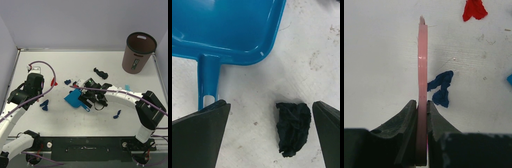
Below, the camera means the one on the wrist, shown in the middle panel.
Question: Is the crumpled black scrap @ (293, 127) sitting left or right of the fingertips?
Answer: right

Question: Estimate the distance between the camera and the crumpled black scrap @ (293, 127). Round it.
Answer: 20 centimeters

